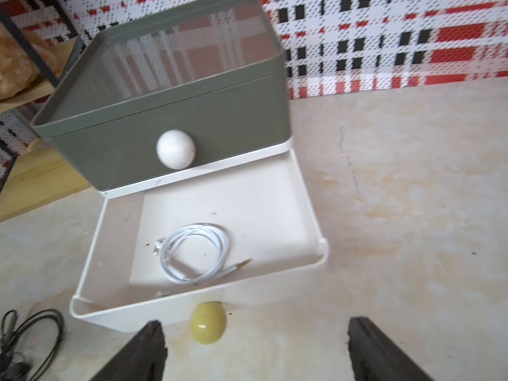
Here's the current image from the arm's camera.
Input: Determine whether the yellow knob at <208, 318> is narrower than 12 millimetres.
Output: Nope.
Input: Quick one: depth of the yellow knob at <208, 318>? No need to be exact. Write numbers in words.
Output: One hundred eighty millimetres.
